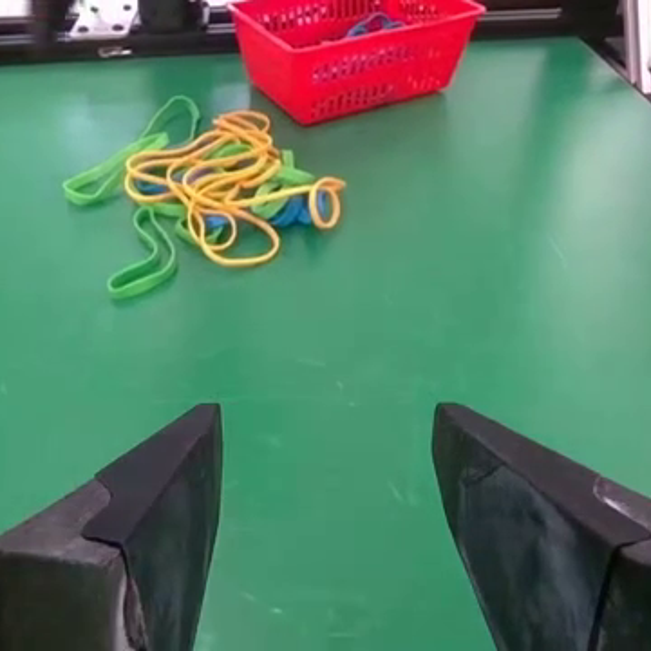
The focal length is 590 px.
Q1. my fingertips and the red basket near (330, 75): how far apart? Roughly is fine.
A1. The distance from the fingertips to the red basket near (330, 75) is 13 inches.

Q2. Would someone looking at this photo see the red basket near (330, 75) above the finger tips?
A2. Yes.

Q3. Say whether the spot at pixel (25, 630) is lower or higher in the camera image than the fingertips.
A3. In the camera image, the spot at pixel (25, 630) appears lower than the fingertips.

